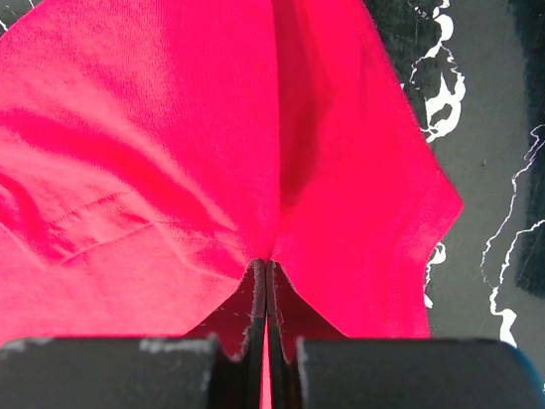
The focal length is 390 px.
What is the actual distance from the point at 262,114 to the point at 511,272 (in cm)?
15.4

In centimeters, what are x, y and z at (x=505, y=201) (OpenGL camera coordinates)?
(11.3, 0.2, -18.8)

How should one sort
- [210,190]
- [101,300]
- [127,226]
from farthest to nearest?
[101,300] → [127,226] → [210,190]

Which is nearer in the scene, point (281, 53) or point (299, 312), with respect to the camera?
point (299, 312)

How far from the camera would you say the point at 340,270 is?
198 millimetres

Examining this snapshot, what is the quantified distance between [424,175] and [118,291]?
0.573 feet

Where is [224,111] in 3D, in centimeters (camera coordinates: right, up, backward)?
(-2.1, 4.0, -16.9)

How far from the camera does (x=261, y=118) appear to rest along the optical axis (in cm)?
16.9

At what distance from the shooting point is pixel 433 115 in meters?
0.176

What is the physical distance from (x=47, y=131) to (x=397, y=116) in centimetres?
16.0

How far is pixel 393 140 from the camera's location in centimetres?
17.5

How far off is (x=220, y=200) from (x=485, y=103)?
0.126 metres

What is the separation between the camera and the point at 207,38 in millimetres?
159

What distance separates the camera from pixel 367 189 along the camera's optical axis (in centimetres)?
18.3

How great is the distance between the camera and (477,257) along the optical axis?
0.201 metres

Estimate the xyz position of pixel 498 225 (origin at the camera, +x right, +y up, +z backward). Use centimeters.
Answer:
(11.3, -1.1, -19.4)

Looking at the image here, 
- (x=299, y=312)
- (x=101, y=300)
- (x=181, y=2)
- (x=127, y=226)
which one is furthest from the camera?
(x=101, y=300)

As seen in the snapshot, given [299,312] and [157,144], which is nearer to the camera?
[299,312]

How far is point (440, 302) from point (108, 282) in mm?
186

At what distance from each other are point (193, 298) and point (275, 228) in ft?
0.233

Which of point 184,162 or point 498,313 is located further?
point 498,313

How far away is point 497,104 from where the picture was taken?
0.566 ft

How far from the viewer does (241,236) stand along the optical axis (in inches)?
7.31
